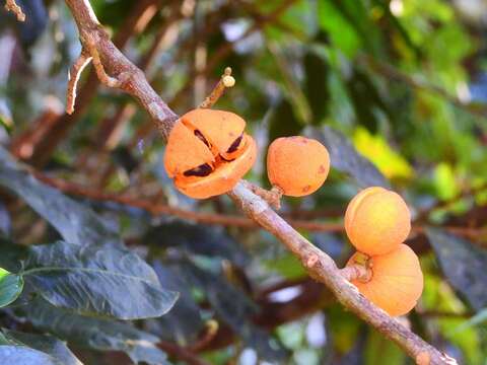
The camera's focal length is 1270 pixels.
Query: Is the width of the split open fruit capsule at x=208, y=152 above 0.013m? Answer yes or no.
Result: Yes
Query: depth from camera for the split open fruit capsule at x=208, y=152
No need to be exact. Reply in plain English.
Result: The split open fruit capsule at x=208, y=152 sits about 0.42m away.
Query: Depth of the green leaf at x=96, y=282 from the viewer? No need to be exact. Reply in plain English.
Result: 0.49m, roughly.
